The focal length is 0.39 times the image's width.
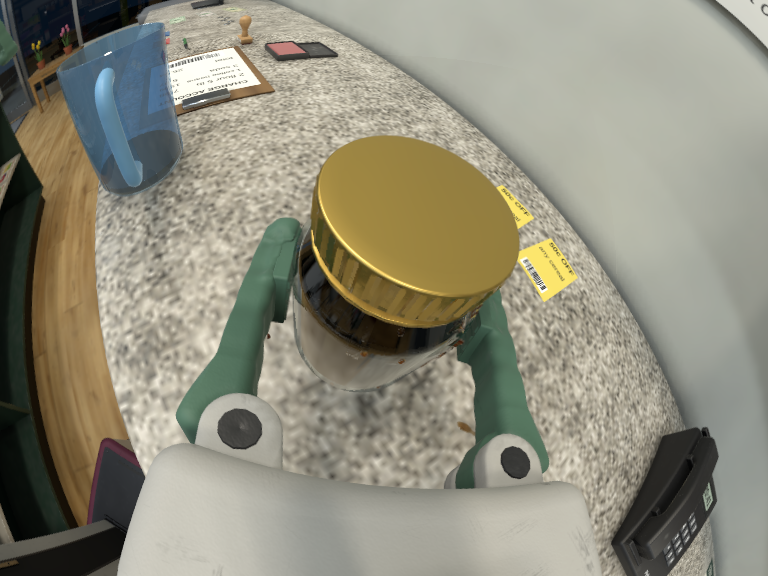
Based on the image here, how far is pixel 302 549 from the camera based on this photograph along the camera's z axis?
0.03 meters

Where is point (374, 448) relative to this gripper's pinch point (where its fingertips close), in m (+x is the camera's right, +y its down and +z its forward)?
(-0.007, 0.128, 0.065)

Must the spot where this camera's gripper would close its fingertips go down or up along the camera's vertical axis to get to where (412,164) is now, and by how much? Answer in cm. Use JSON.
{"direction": "up", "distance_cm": 3.2}

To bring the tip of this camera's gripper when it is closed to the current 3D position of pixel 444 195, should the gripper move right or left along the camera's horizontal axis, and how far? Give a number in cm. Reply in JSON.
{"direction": "right", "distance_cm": 1.9}

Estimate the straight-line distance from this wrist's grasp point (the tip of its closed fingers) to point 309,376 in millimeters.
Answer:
123

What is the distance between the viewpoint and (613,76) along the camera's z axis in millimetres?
251

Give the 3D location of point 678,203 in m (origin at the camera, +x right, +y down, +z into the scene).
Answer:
(0.410, -0.118, 0.254)

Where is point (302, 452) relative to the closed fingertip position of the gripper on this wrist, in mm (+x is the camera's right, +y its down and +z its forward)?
(-59, 127, 51)

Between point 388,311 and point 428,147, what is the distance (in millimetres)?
61

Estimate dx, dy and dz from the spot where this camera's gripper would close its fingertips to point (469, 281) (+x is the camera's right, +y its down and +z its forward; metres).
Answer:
(0.022, 0.006, -0.064)

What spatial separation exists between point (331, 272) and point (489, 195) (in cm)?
5.8

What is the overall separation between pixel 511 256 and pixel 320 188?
0.06 meters

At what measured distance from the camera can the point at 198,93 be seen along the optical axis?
0.35 meters

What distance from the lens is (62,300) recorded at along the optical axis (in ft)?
2.73

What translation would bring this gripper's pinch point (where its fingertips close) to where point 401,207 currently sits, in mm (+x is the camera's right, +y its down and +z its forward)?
(5, -14, -58)

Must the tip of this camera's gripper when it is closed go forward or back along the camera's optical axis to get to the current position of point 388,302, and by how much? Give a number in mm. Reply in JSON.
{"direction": "back", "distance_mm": 61}

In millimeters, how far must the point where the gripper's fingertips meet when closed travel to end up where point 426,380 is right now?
137

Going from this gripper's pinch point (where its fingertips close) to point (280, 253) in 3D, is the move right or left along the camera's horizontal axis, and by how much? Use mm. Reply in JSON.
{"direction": "left", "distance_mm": 38}

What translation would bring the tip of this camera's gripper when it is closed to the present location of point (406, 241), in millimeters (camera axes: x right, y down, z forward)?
(6, -4, -64)

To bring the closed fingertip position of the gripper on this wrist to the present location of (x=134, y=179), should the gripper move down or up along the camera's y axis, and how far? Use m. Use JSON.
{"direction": "up", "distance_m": 0.089}
